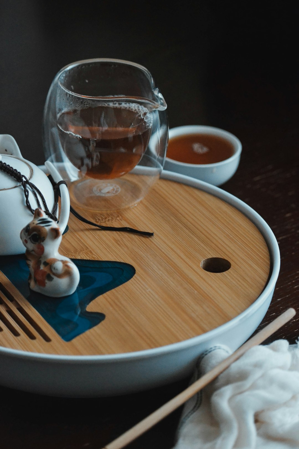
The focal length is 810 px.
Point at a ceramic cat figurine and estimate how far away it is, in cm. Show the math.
Pixel: (47, 257)
Edges: (35, 210), (60, 296)
Size in the image = √((60 − 35)² + (296 − 210)²) = 90 px
True size ≈ 5.1 cm
Distance from the camera = focal length × true size / size in the image = 810 × 5.1 / 90 = 45.9 cm
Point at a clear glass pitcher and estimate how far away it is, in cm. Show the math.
Pixel: (106, 132)
Edges: (99, 58), (113, 209)
Size in the image = √((113 − 99)² + (209 − 58)²) = 152 px
True size ≈ 10.3 cm
Distance from the camera = focal length × true size / size in the image = 810 × 10.3 / 152 = 54.9 cm
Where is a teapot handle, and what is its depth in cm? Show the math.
Pixel: (62, 194)
Edges: (48, 160), (64, 229)
Size in the image = √((64 − 48)² + (229 − 160)²) = 71 px
True size ≈ 4.3 cm
Distance from the camera = focal length × true size / size in the image = 810 × 4.3 / 71 = 49.1 cm
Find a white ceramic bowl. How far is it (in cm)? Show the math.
Pixel: (206, 170)
Edges: (168, 138), (238, 164)
Size in the image = √((238 − 168)² + (164 − 138)²) = 75 px
True size ≈ 5.6 cm
Distance from the camera = focal length × true size / size in the image = 810 × 5.6 / 75 = 60.5 cm
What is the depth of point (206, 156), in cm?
62.4
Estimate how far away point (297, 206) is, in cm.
60.7
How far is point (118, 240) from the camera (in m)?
0.516
